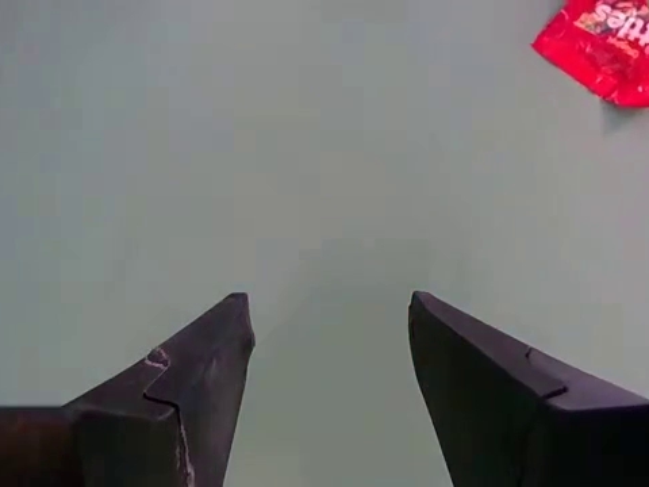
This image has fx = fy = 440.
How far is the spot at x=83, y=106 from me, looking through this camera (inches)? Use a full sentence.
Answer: In this image, the depth of the spot at x=83, y=106 is roughly 9.0 inches.
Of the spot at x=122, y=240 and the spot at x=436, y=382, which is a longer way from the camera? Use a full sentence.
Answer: Checking the spot at x=122, y=240 against the spot at x=436, y=382, the farther from the camera turns out to be the spot at x=122, y=240.
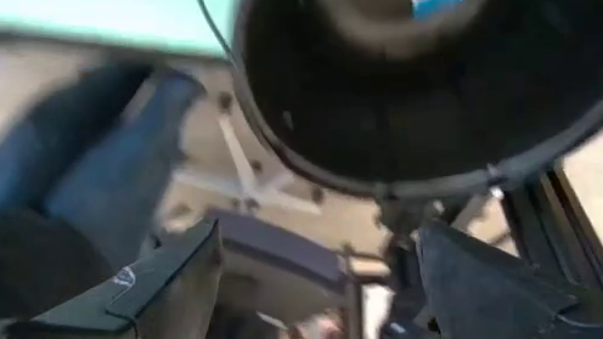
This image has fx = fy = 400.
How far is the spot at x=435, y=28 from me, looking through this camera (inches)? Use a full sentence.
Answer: In this image, the depth of the spot at x=435, y=28 is roughly 11.0 inches.
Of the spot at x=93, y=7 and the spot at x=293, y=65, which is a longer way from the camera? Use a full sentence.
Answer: Checking the spot at x=93, y=7 against the spot at x=293, y=65, the farther from the camera turns out to be the spot at x=93, y=7.
